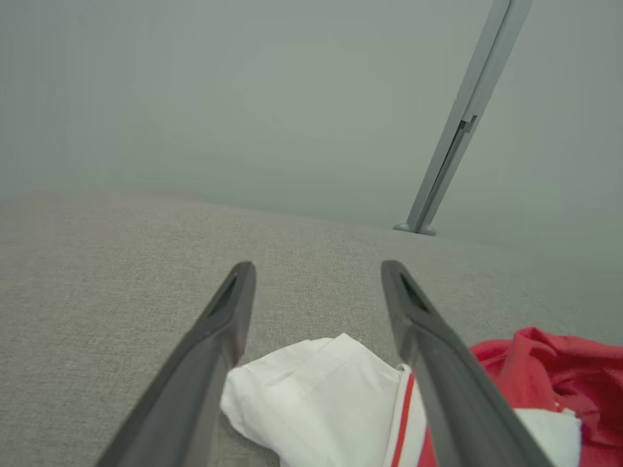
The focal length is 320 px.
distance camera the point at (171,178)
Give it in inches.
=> 27.5 in
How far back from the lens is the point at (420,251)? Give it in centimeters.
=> 39.7 cm
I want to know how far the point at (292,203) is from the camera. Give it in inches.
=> 28.9 in
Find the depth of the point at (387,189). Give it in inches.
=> 28.4 in
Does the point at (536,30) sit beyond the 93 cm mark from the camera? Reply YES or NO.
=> NO
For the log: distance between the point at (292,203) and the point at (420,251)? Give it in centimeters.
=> 39.4 cm
